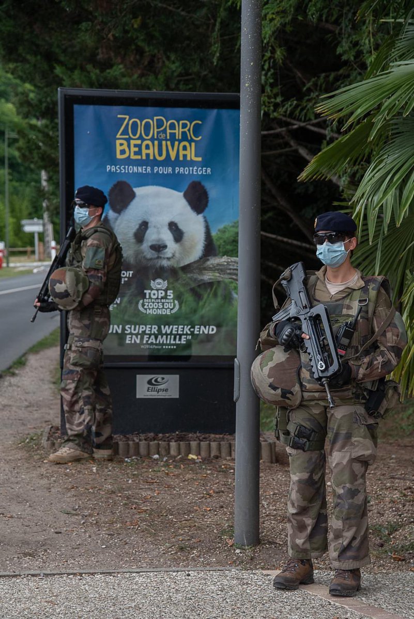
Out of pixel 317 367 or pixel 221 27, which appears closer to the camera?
pixel 317 367

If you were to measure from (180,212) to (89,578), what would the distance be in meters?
3.76

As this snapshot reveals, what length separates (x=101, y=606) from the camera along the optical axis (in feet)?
12.4

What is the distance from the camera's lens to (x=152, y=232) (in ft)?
23.9

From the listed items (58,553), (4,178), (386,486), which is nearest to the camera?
(58,553)

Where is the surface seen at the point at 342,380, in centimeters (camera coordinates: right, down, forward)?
(60, 31, 388)

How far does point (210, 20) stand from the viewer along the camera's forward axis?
30.6 ft

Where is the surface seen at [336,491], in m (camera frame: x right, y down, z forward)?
(0.59, 0.83, 3.99)

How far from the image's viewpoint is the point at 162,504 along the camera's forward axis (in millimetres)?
5762

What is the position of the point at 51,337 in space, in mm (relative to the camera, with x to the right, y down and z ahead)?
(-2917, 528, 16453)

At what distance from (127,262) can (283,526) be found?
2.81m

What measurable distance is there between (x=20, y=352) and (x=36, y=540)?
9.13 m

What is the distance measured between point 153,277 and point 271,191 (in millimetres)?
3599

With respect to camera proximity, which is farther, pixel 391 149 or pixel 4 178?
pixel 4 178

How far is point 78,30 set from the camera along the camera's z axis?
34.2 ft

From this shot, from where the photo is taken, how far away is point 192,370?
7.32 metres

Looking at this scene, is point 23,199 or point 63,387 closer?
point 63,387

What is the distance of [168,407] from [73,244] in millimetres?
1694

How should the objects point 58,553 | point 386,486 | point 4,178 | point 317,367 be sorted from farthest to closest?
1. point 4,178
2. point 386,486
3. point 58,553
4. point 317,367

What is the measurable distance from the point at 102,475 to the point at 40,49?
6933 millimetres

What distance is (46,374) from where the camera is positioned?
11.9 m

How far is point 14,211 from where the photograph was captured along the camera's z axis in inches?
2731

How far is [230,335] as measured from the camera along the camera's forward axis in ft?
24.3
